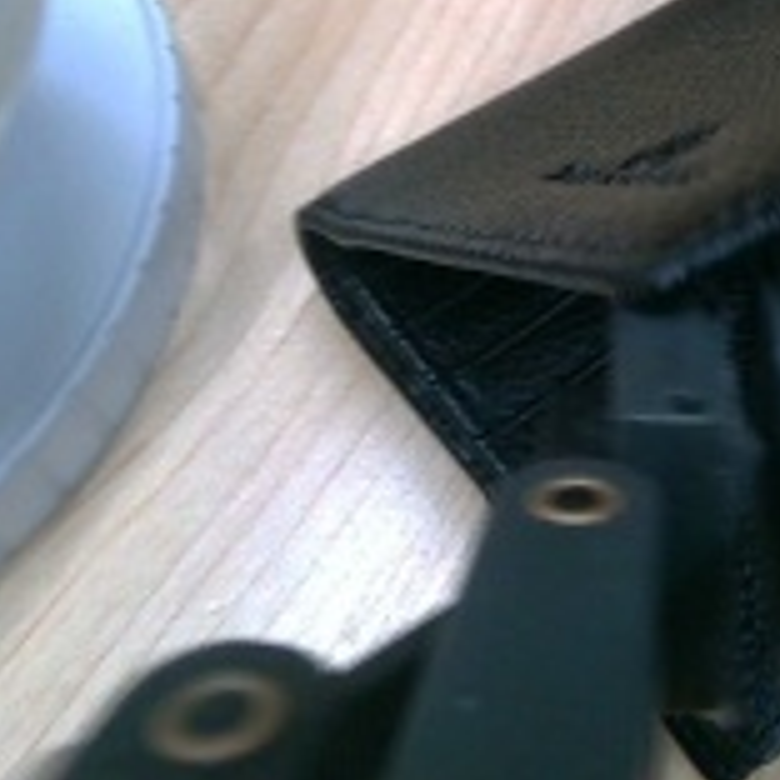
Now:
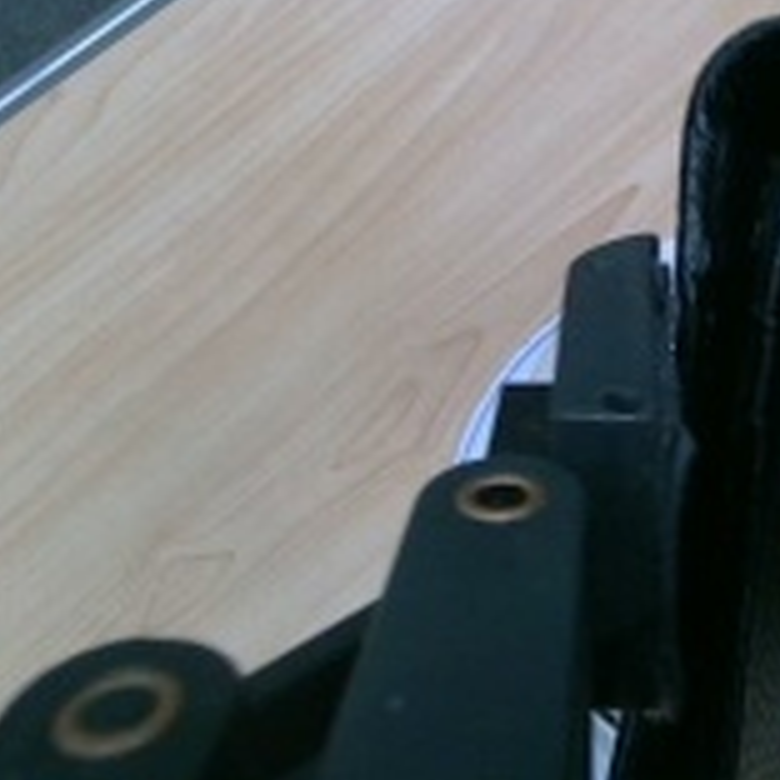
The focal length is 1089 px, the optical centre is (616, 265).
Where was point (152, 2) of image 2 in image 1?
out of view
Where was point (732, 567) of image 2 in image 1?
moved
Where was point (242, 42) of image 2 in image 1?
out of view
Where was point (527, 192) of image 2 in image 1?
out of view
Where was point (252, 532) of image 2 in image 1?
out of view
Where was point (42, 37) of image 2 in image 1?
out of view
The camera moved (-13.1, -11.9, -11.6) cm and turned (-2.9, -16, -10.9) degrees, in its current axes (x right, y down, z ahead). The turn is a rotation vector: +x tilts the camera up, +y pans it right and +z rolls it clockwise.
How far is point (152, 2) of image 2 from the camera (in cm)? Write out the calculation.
Match in image 1: out of view, so can't triangulate
Depth by eye ≈ 121.1 cm
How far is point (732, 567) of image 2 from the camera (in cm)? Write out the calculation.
Match in image 1: it moved, so can't triangulate
Depth by eye ≈ 10.0 cm
